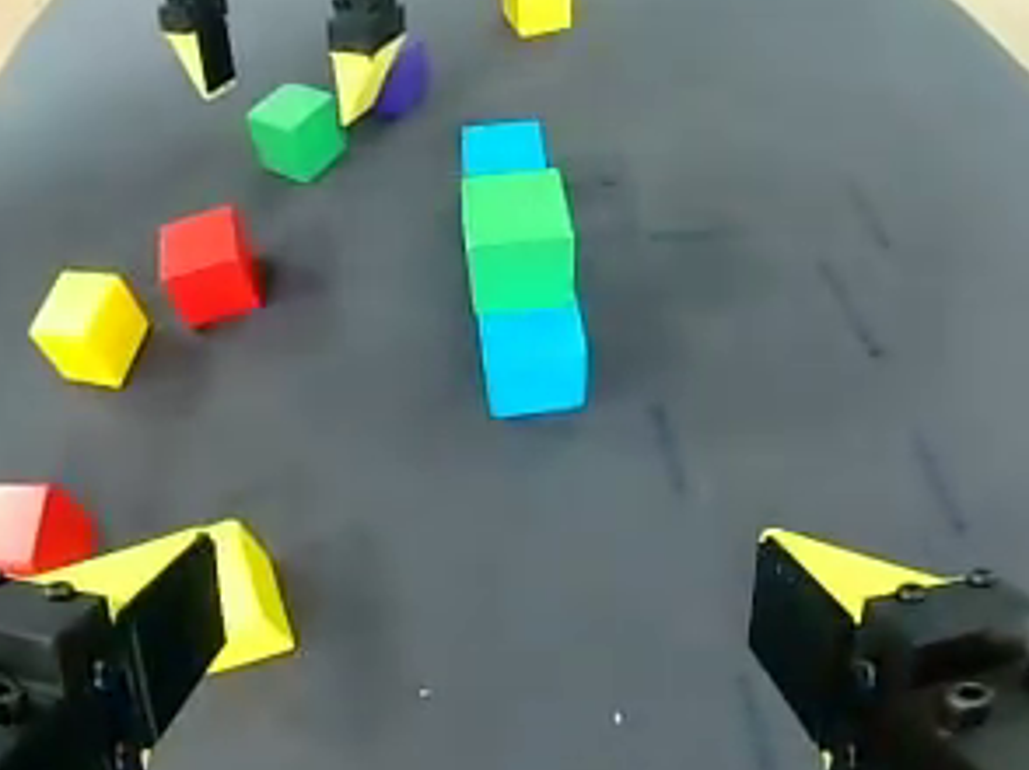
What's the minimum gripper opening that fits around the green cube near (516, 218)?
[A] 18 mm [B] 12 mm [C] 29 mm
[C] 29 mm

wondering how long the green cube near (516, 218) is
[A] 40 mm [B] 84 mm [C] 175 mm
[A] 40 mm

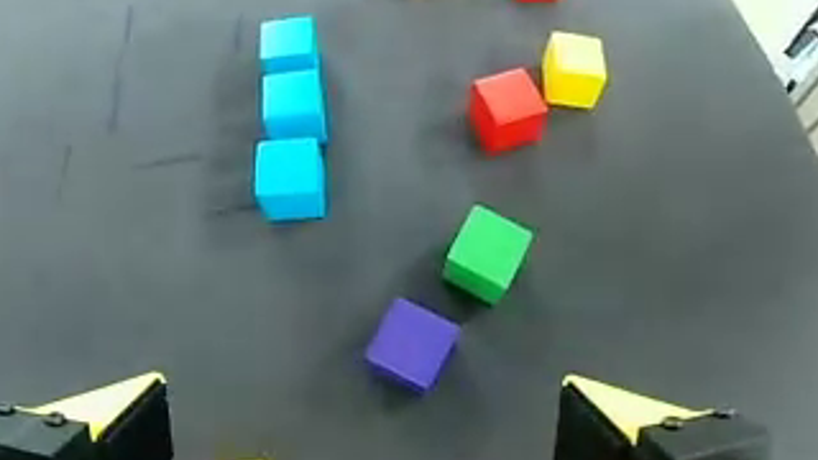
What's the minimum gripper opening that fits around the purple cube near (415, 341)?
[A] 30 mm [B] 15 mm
[A] 30 mm

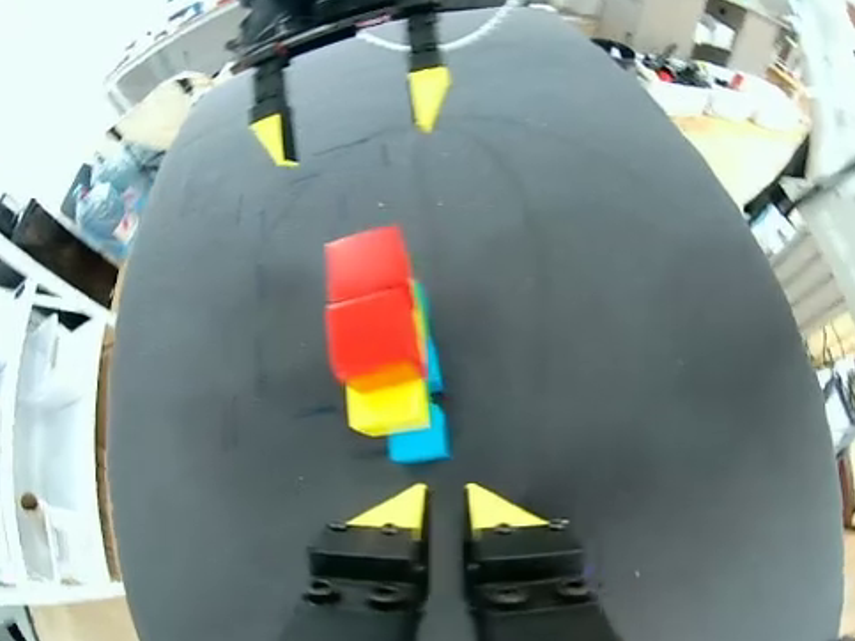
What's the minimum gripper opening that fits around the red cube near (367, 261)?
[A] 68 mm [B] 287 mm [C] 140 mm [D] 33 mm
[D] 33 mm

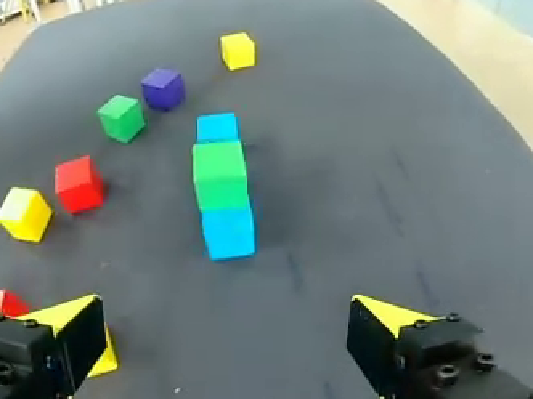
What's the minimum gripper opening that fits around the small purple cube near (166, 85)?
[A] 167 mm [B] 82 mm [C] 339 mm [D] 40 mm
[D] 40 mm

